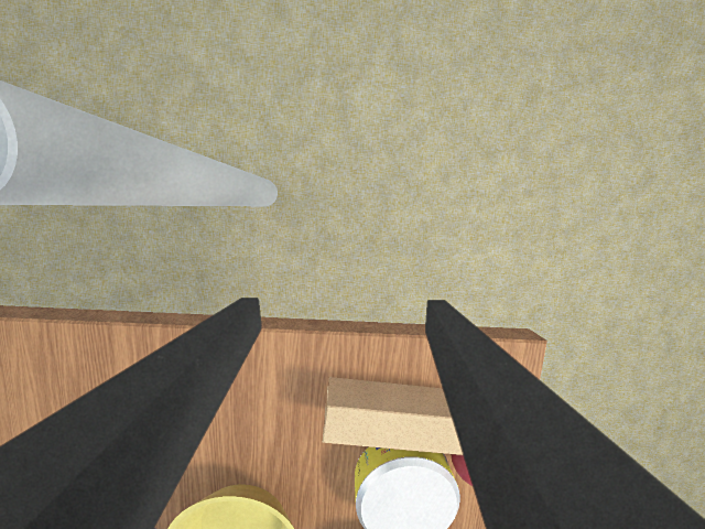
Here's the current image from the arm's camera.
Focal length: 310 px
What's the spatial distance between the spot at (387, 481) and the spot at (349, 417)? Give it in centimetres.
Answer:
7
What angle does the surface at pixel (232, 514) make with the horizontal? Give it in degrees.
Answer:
0
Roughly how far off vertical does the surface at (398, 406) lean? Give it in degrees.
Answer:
0
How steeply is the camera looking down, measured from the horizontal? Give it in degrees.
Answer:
79
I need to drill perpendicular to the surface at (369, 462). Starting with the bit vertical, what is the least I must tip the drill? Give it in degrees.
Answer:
90
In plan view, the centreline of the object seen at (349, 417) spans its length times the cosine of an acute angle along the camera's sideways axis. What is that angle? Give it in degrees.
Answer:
8
